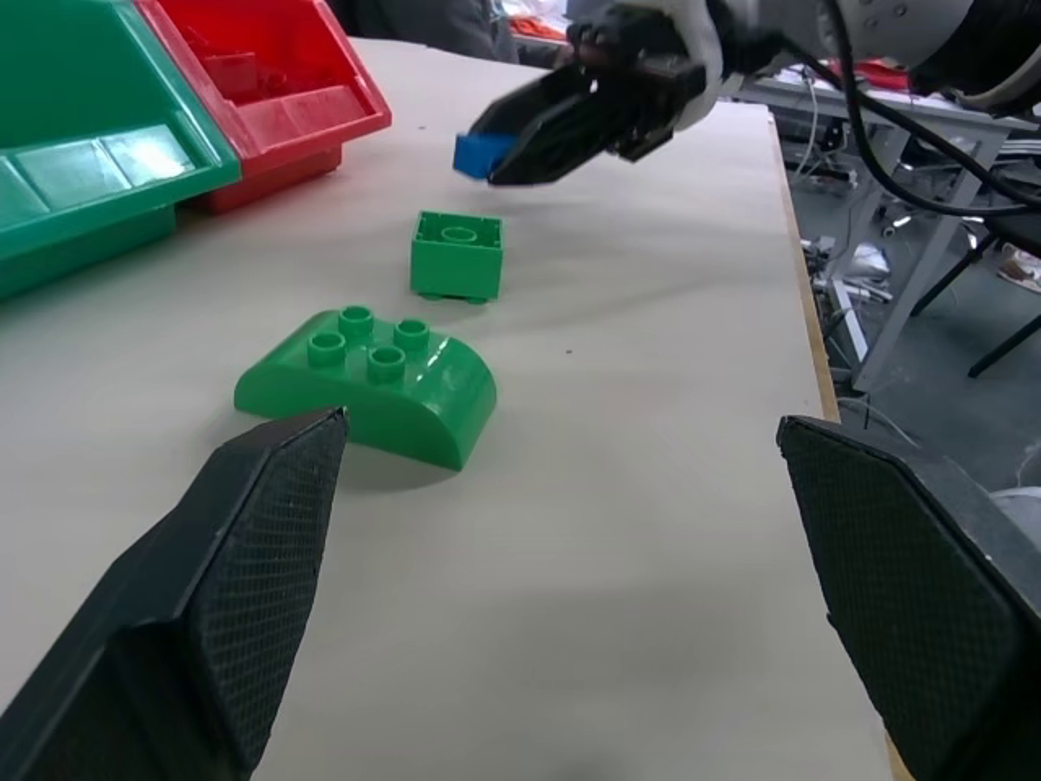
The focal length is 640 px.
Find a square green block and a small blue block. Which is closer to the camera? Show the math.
Square green block: pixel (457, 248), depth ≈ 22.1 cm
Small blue block: pixel (479, 153), depth ≈ 29.5 cm
Compare the depths: 22.1 < 29.5
Answer: square green block
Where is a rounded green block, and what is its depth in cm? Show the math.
Pixel: (413, 389)
Endpoints: (273, 349), (491, 410)
Size in pixels = √((491 − 273)² + (410 − 349)²) = 226 px
Actual size ≈ 5.8 cm
Depth = focal length × actual size ÷ size in pixels = 640 × 5.8 ÷ 226 = 16.4 cm
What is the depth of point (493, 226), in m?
0.238
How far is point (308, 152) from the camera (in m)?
0.279
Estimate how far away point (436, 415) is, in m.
0.151
